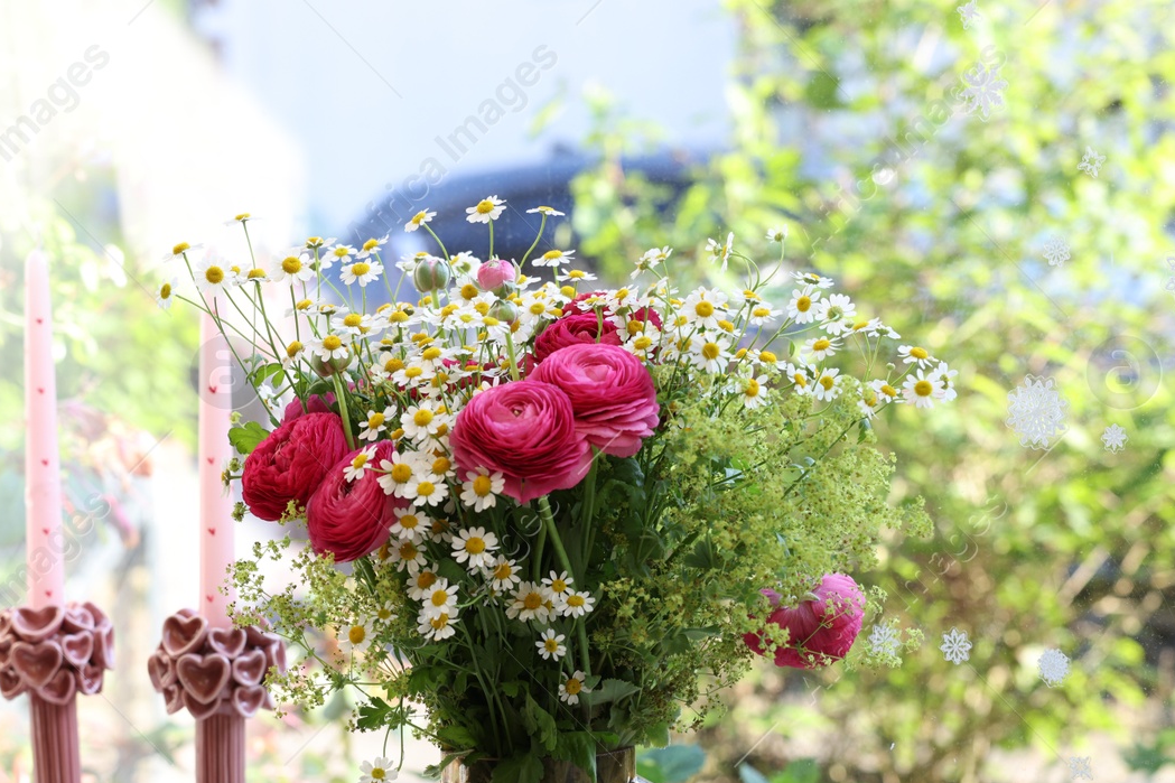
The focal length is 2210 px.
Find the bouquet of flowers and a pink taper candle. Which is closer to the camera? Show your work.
Bouquet of flowers: at (551, 483), depth ≈ 99.8 cm
Pink taper candle: at (40, 439), depth ≈ 134.5 cm
Compare the depths: 99.8 < 134.5
Answer: bouquet of flowers
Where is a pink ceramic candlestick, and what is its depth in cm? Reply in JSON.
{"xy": [220, 767], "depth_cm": 130.7}
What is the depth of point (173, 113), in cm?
144.9
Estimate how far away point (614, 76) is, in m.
1.290
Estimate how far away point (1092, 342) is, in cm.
115.7
